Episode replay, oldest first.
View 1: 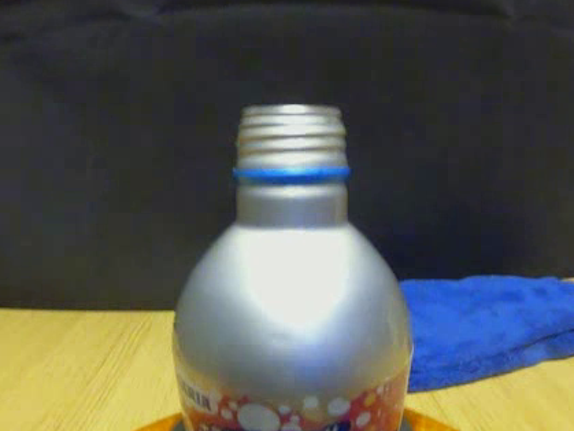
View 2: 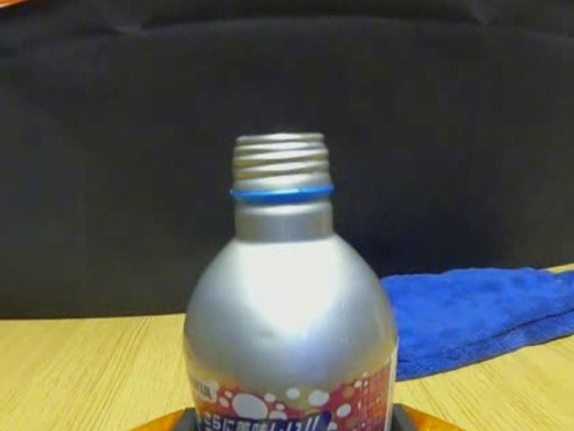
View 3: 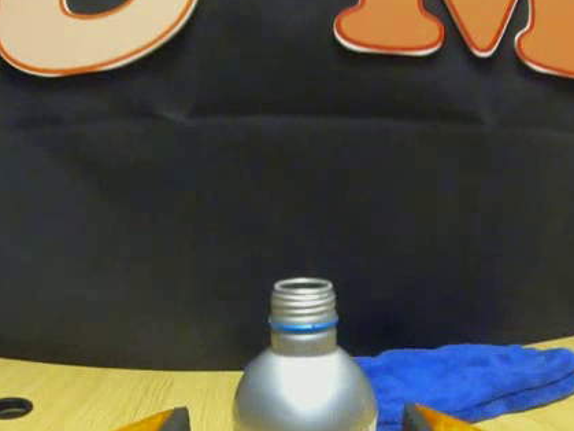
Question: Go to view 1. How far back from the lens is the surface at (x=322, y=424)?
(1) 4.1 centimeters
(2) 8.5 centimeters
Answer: 2

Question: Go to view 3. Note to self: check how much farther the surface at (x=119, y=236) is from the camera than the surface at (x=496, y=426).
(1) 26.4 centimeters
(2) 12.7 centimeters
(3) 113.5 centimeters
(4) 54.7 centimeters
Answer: 2

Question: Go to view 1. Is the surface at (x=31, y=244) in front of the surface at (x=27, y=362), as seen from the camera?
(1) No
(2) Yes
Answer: 1

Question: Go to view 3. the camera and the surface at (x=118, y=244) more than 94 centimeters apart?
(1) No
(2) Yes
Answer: 1

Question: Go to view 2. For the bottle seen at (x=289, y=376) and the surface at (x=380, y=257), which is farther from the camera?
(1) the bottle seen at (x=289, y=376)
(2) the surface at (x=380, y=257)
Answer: 2

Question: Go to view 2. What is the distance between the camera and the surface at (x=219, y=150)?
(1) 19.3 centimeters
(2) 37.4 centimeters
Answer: 2

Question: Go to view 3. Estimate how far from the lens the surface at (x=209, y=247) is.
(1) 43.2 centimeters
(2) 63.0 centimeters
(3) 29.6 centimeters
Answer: 1

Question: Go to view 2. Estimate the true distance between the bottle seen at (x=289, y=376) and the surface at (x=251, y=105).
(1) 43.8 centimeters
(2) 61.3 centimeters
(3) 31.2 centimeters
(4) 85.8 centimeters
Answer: 3

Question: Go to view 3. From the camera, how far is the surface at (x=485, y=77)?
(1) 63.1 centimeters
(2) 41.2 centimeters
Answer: 2

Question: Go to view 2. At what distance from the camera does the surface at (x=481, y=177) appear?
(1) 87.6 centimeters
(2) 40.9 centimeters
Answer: 2

